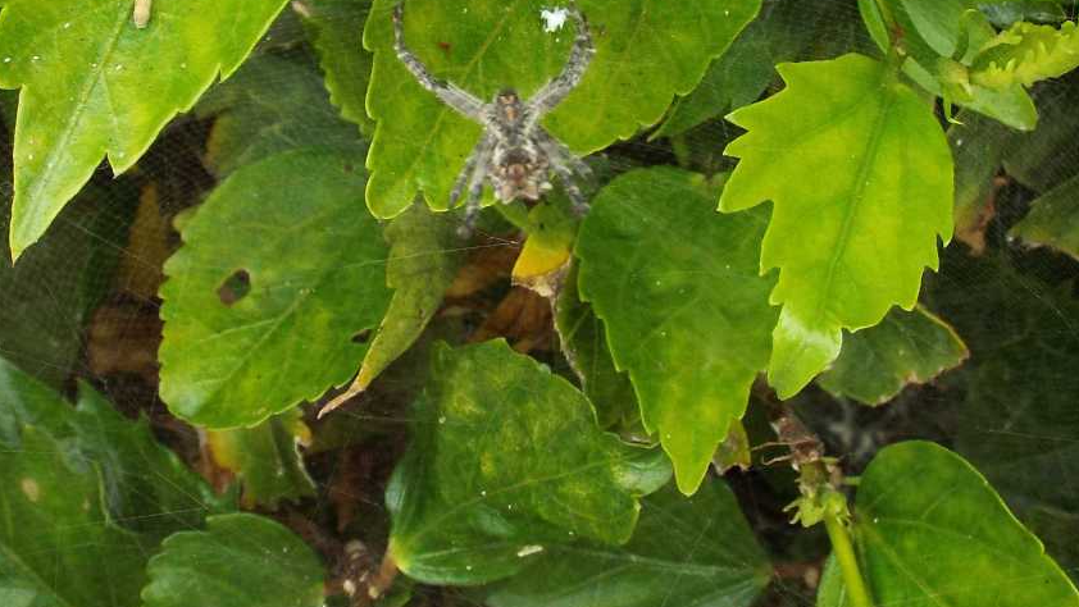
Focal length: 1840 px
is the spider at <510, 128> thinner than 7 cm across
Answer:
Yes
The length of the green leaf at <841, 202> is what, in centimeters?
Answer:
I make the green leaf at <841, 202> about 4.9 cm.
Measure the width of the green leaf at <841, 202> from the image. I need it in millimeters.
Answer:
Around 33 mm across.
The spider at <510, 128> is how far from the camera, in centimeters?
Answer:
Roughly 28.5 cm from the viewpoint.
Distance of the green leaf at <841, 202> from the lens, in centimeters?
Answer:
Roughly 26.9 cm from the viewpoint.
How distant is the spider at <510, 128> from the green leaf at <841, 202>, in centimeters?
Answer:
My estimate is 5.2 cm.
